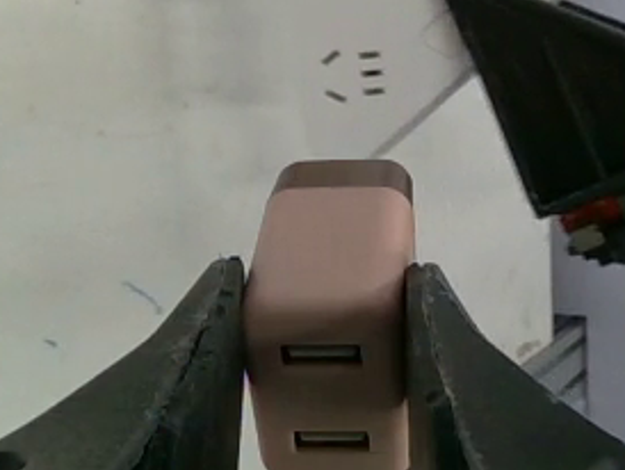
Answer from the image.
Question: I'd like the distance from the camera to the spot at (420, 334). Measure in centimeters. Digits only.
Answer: 11.2

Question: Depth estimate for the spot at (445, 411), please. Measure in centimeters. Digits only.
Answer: 8.8

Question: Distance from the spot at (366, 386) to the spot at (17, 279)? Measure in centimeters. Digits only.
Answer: 19.8

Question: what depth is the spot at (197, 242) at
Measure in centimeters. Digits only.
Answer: 37.8

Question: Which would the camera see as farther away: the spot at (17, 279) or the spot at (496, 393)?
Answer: spot at (17, 279)

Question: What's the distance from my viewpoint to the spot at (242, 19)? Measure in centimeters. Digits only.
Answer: 39.0

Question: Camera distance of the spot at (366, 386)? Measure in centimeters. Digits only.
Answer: 14.1

